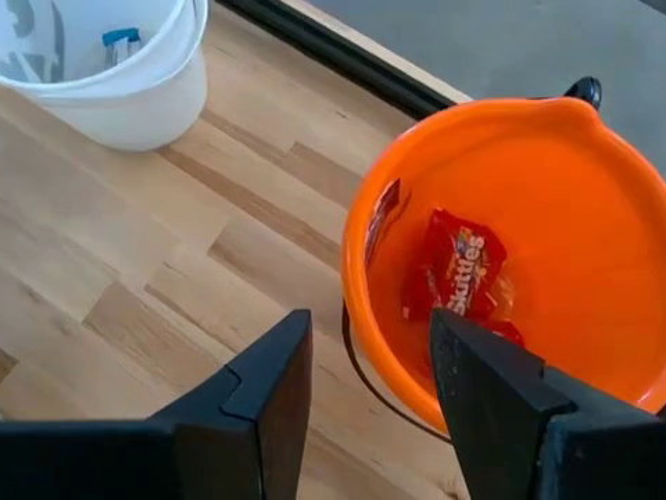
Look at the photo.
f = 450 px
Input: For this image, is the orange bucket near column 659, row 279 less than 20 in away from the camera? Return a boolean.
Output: True
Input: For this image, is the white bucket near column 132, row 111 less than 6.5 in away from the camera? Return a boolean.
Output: False
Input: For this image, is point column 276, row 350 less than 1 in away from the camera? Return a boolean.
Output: False
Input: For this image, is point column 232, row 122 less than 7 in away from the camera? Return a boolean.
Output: False
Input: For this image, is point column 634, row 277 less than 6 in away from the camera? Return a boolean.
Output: False
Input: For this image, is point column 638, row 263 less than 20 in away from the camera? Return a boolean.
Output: True
